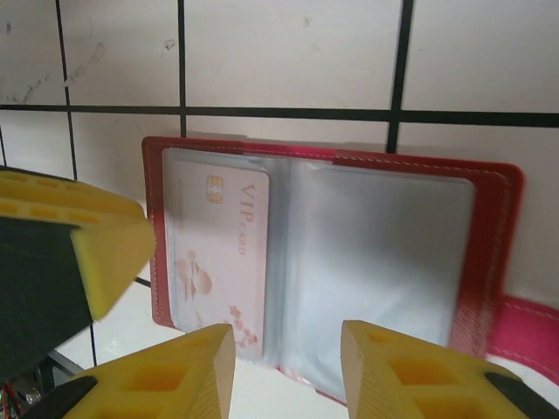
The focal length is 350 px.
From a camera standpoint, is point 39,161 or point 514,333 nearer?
point 514,333

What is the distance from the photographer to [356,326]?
8.4cm

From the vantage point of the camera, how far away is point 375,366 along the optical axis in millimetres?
66

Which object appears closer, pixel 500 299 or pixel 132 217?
pixel 500 299

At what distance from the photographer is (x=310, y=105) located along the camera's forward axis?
0.131 m

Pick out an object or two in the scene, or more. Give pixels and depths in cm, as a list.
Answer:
- VIP card (223,254): 15.6 cm

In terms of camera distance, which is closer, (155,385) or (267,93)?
(155,385)

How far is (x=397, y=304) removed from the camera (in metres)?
0.120

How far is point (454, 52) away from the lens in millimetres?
104

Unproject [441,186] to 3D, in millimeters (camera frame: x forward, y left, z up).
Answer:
(110, -52, 9)

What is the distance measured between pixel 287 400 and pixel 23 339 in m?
0.115

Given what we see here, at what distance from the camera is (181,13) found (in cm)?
15.5

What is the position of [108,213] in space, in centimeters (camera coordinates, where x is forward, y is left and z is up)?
(13.3, 6.6, 0.0)

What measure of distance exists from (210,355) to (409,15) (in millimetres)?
114

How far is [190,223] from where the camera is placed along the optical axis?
16.4cm

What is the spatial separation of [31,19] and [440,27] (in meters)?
0.244

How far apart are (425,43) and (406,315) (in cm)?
9.0

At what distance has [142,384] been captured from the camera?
7.0 cm
